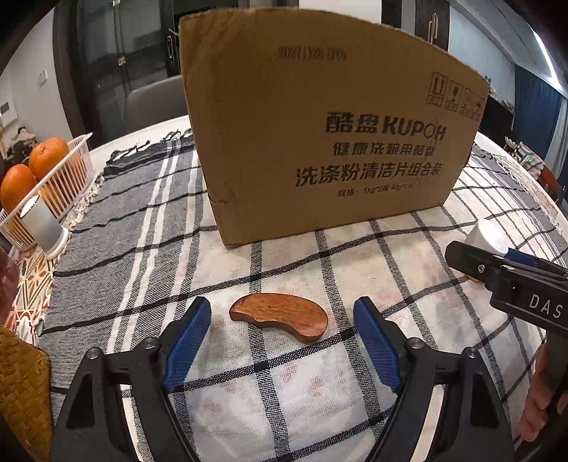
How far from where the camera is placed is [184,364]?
74mm

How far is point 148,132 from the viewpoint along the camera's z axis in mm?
389

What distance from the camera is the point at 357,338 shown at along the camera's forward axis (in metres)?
0.115

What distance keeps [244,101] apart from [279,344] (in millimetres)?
127

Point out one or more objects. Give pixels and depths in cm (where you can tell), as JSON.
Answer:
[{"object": "jar", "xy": [486, 235]}, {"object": "grey-white cylinder", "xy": [44, 227]}, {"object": "woven yellow mat", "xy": [21, 384]}, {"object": "white basket", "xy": [60, 181]}, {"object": "tall cardboard box", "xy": [327, 128], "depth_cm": 10.3}]

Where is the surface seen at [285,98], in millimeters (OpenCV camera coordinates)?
(2, -67, 86)

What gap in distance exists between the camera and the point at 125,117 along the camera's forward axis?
1.299ft

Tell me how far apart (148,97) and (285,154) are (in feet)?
1.830

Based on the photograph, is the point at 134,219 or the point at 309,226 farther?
the point at 134,219

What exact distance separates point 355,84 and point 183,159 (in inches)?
9.84

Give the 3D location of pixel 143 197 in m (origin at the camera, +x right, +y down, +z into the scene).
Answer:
(-0.157, -0.051, 0.211)

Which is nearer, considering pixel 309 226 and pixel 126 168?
pixel 309 226

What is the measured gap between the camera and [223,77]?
7.1 centimetres

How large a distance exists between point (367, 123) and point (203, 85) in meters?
0.089

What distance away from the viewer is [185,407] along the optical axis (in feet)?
0.284

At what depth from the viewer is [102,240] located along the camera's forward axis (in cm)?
16.8

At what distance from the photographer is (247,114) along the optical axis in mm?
88

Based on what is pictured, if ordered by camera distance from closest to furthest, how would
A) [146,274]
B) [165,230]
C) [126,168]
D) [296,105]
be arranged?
[296,105], [146,274], [165,230], [126,168]
